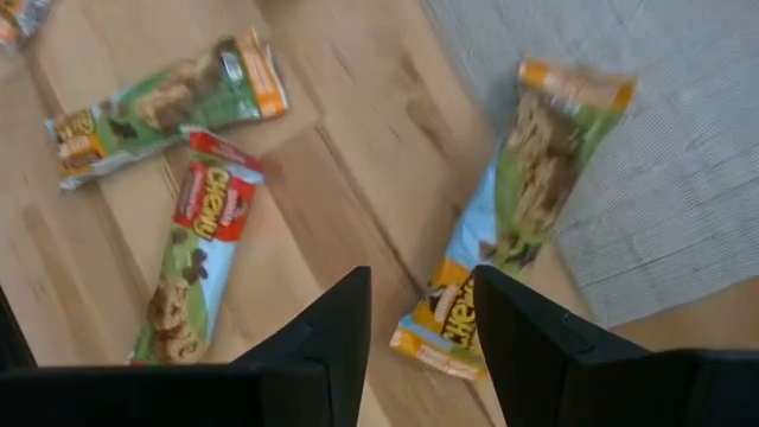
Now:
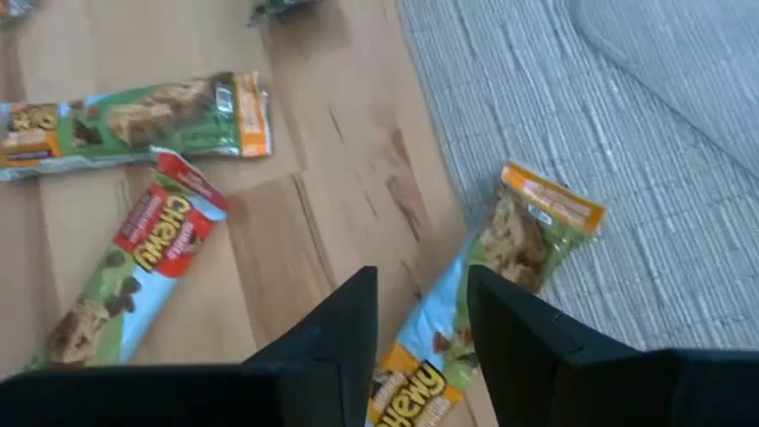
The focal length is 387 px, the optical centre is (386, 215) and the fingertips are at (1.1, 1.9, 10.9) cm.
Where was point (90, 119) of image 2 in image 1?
[121, 115]
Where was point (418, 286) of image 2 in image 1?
[455, 204]
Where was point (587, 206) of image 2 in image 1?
[614, 85]
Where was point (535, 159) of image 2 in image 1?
[551, 47]
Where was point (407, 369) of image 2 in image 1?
[459, 280]
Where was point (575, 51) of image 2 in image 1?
out of view
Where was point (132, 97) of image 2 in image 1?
[150, 85]
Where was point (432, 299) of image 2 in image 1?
[471, 212]
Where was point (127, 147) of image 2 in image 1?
[160, 133]
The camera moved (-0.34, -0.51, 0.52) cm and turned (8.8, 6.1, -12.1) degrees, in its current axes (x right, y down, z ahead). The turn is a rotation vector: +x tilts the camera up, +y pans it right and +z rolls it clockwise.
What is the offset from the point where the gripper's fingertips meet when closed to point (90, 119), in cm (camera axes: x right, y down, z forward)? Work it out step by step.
Match in image 1: (121, 115)
Lens distortion: small
With the camera's turn undone = (121, 115) rotated by (-8.8, -6.1, 12.1) degrees = (91, 112)
Disparity in y = 112 − 119 = -7 px, too small to triangulate
Depth ≈ 16.7 cm
Right of the camera = (x − centre x) × depth ÷ focal length = (90 − 386) × 16.7 ÷ 387 = -12.8 cm
Down from the camera = (y − centre y) × depth ÷ focal length = (119 − 215) × 16.7 ÷ 387 = -4.1 cm
Offset = (right, down, depth) − fingertips = (-12.8, -4.1, 16.7) − (1.1, 1.9, 10.9) = (-13.9, -6.0, 5.8) cm
Would closing now pinch that exact spot? no
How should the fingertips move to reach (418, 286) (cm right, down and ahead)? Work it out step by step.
Match in image 1: (455, 204)
Lens distortion: small, but the point shifts too little to triangulate reliably
Depth ≈ 16.0 cm
Right of the camera = (x − centre x) × depth ÷ focal length = (418 − 386) × 16.0 ÷ 387 = 1.3 cm
Down from the camera = (y − centre y) × depth ÷ focal length = (286 − 215) × 16.0 ÷ 387 = 2.9 cm
Offset = (right, down, depth) − fingertips = (1.3, 2.9, 16.0) − (1.1, 1.9, 10.9) = (0.2, 1.0, 5.1) cm
Would closing now pinch that exact spot? no
